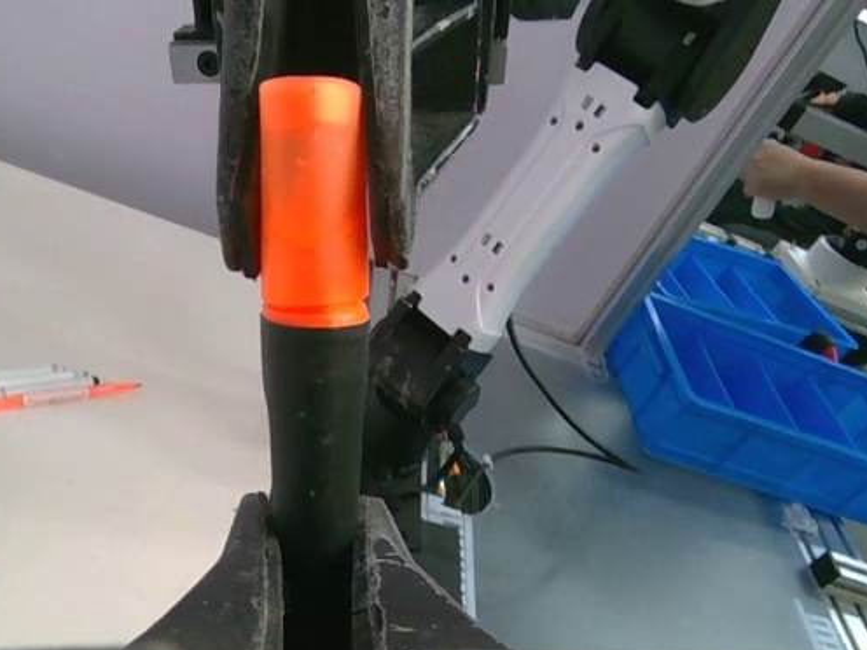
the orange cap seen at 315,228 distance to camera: 10 centimeters
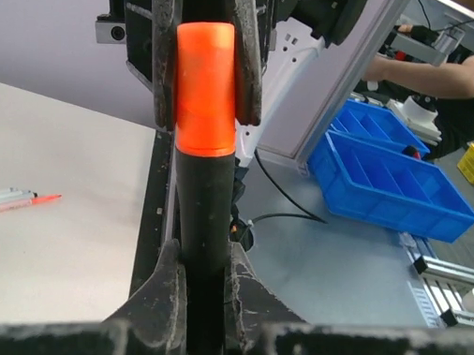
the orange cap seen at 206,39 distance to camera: 10 centimeters
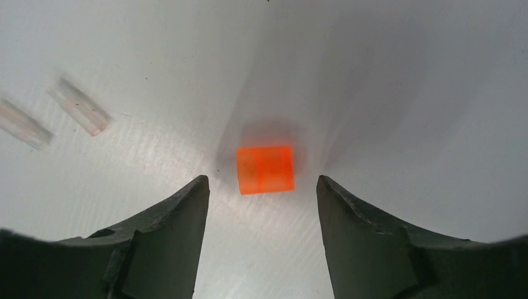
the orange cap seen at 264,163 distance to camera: 15 centimeters
